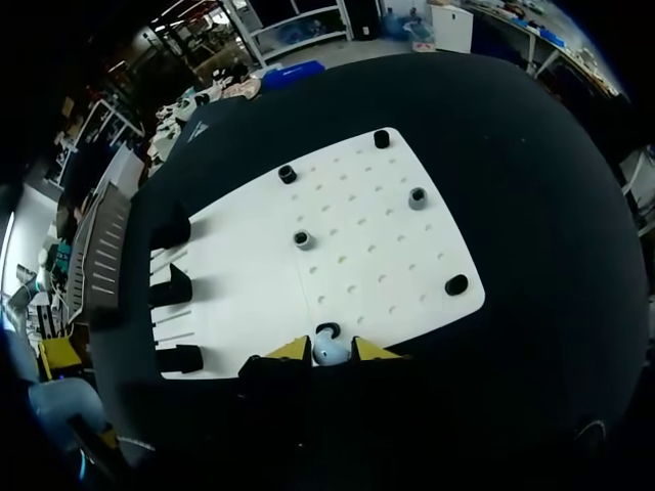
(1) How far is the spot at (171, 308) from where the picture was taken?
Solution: 0.166 meters.
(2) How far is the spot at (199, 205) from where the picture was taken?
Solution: 0.202 meters.
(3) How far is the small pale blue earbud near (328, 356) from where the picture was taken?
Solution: 0.084 meters.
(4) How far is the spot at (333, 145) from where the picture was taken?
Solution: 0.165 meters.
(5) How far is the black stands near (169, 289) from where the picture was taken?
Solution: 0.142 meters.
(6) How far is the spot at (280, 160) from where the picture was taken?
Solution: 0.186 meters.
